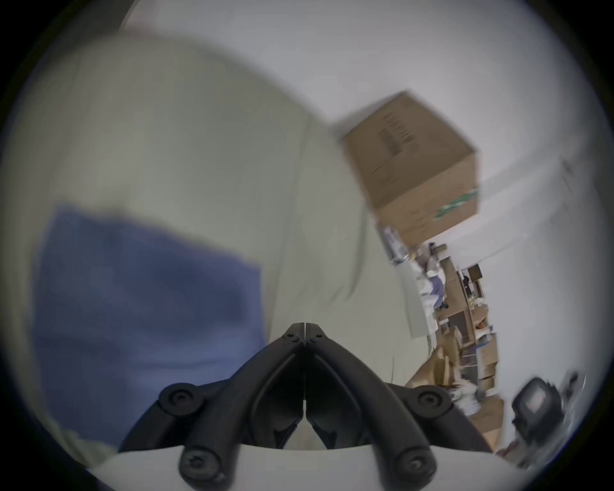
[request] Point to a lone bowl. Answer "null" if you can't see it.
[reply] null
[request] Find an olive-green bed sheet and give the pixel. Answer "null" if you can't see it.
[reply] (185,140)
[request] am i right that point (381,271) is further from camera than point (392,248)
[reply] No.
